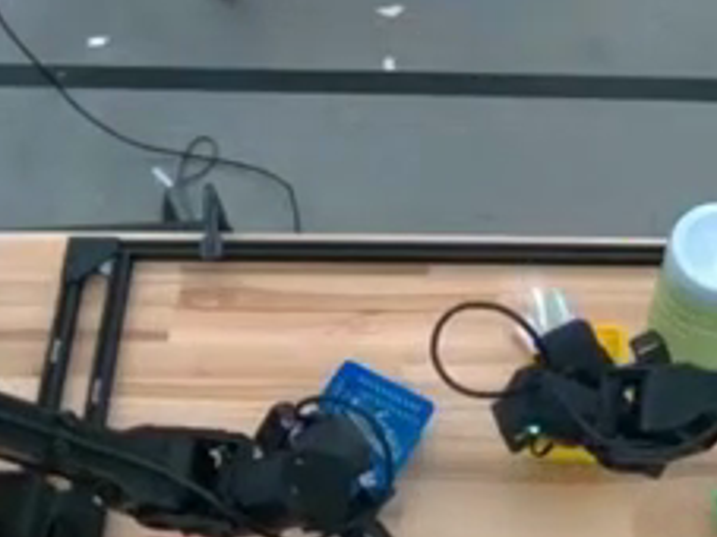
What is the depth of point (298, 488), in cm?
77.3
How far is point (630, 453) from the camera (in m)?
0.833
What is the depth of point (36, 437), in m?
0.723
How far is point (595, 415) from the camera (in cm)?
85.7
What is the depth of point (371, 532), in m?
0.875
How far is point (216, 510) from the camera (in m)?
0.783
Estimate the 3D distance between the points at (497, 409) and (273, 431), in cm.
21.4
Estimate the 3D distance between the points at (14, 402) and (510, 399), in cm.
39.9
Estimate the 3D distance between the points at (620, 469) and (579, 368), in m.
0.108
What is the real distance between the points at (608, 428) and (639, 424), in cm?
3.2
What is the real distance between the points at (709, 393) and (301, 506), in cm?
33.2
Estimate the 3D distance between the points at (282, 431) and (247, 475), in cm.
14.9
